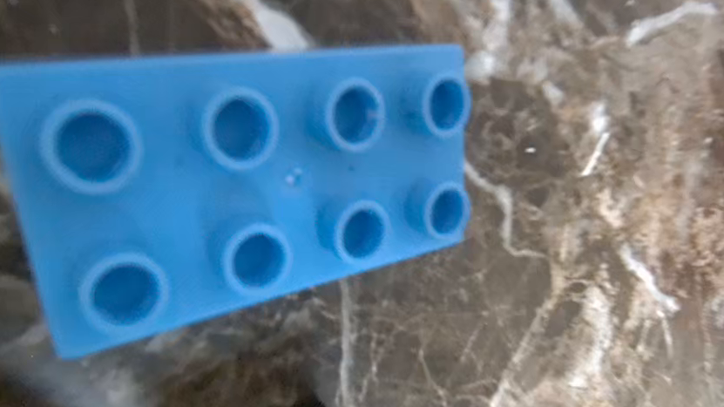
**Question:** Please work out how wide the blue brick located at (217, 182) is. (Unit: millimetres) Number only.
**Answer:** 31

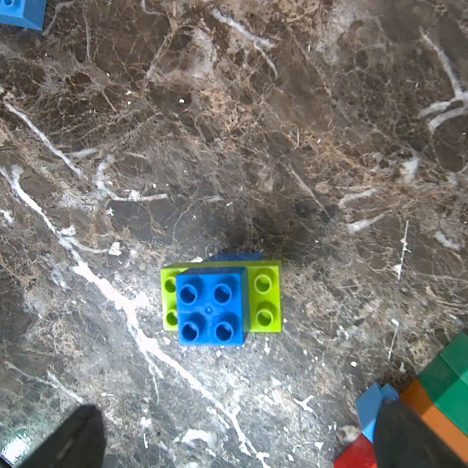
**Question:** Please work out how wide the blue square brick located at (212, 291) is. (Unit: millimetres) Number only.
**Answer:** 33

